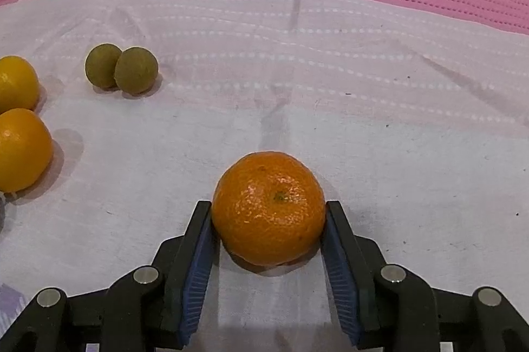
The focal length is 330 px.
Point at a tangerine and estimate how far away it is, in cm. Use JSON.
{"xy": [268, 200], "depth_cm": 10.2}
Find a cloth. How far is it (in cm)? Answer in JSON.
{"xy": [487, 127], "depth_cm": 15.2}
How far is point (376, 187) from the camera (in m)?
0.133
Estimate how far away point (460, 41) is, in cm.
20.3
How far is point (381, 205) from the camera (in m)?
0.128
